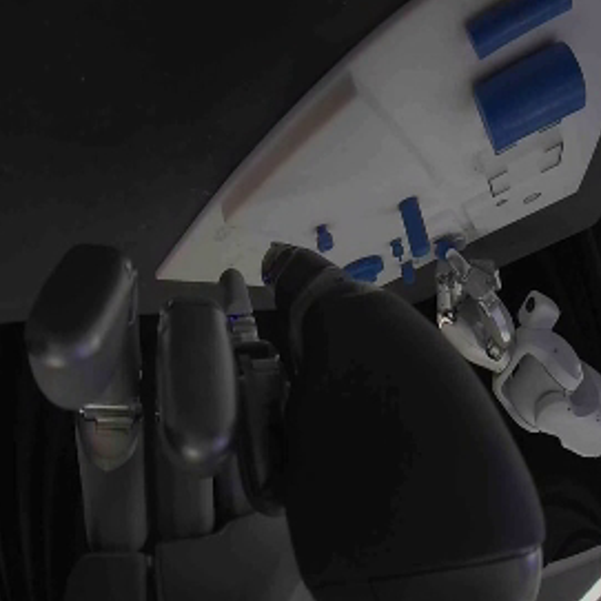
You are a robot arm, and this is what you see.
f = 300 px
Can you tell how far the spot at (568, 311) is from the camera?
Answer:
about 93.1 centimetres
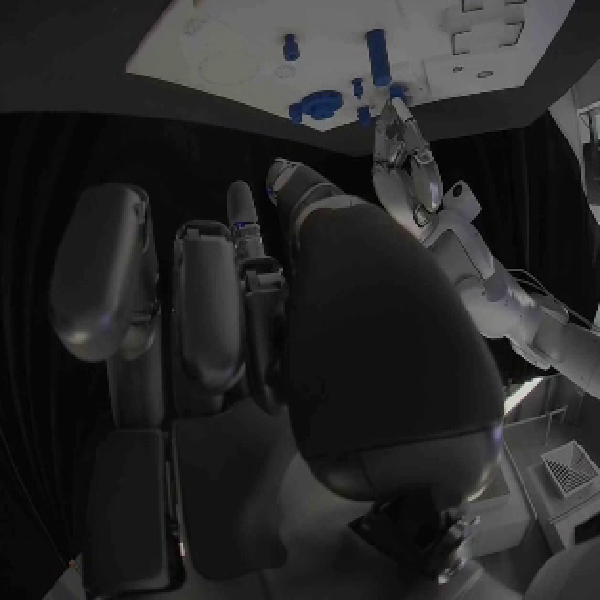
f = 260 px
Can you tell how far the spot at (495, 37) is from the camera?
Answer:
about 13.2 centimetres
